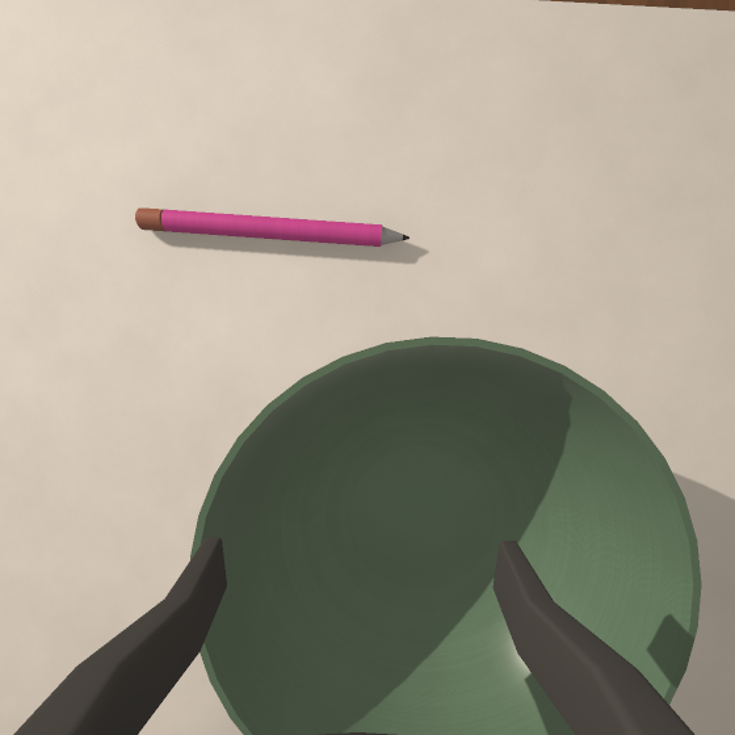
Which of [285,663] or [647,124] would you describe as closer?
[285,663]

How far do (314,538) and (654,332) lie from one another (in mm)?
217

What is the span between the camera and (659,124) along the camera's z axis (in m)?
0.208

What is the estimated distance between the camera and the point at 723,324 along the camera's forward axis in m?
0.212

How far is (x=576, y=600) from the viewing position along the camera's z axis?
18.9cm

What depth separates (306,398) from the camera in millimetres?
164

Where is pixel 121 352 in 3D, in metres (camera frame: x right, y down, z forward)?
(-0.140, -0.009, 0.221)

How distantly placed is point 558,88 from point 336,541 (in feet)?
0.898

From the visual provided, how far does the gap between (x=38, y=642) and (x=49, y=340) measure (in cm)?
17.9

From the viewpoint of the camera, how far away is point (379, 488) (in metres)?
0.217

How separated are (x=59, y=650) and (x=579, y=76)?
17.25 inches

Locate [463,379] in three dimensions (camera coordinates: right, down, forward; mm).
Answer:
(45, 6, 183)

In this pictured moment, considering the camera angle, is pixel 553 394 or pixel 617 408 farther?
pixel 553 394

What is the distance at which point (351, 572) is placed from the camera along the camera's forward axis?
0.217 m

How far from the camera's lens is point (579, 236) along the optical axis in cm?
21.2

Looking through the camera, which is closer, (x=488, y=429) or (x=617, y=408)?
(x=617, y=408)

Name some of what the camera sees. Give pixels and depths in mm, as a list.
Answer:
- bowl (412,536): 218 mm
- marker (265,227): 204 mm

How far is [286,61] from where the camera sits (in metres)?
0.211
